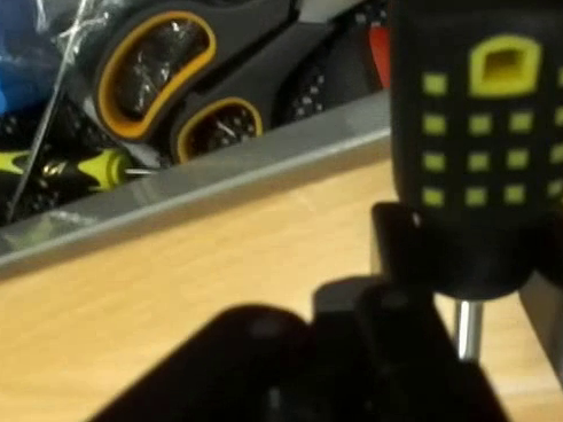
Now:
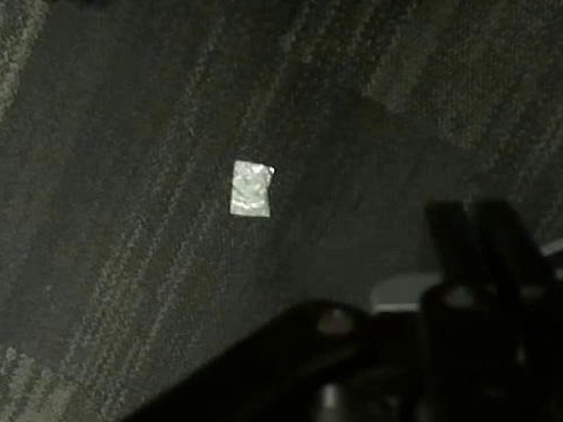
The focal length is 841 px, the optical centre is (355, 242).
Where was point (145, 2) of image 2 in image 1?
out of view
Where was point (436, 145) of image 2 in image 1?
out of view
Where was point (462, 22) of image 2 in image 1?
out of view
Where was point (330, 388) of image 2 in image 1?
on the gripper
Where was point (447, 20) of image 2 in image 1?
out of view
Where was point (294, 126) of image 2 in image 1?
out of view
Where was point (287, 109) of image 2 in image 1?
out of view
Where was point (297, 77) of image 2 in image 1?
out of view
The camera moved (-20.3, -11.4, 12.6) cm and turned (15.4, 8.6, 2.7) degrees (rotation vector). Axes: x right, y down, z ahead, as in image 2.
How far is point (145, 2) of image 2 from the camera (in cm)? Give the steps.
Same point in image 1: out of view, so can't triangulate
Depth ~ 86.6 cm
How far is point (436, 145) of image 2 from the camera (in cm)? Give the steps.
Same point in image 1: out of view, so can't triangulate
Depth ~ 86.4 cm
